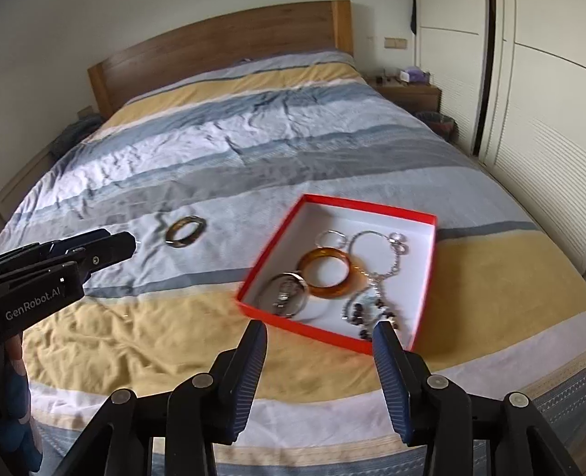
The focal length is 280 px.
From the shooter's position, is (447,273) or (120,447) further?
(447,273)

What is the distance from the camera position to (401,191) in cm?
46.6

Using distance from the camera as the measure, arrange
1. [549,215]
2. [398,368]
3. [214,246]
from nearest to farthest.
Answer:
[398,368], [214,246], [549,215]

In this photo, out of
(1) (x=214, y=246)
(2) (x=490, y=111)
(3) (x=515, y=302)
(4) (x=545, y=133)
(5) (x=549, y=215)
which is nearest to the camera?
(3) (x=515, y=302)

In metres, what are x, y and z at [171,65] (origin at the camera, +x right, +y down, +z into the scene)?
(-0.836, -1.156, 1.511)

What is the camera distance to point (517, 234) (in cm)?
35.5

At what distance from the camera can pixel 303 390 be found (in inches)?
9.97

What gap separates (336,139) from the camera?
685mm

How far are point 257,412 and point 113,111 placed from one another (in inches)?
87.49

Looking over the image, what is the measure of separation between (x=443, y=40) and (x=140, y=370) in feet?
6.56

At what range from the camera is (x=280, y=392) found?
0.831 ft

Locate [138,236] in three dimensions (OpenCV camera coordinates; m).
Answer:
(-0.302, -0.007, 0.494)

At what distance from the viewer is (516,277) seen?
29.8cm

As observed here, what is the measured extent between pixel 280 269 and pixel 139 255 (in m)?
0.27

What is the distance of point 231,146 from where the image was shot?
745mm

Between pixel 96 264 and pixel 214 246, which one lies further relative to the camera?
pixel 214 246

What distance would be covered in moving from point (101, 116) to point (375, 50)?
2.05 m

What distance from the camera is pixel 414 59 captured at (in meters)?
1.64

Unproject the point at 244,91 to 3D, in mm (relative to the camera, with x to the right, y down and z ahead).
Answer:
(-256, -731, 1273)

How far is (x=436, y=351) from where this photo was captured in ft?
0.83

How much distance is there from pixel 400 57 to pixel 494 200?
1780 mm

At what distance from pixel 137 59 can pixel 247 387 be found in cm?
215.2

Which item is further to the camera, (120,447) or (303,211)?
(303,211)
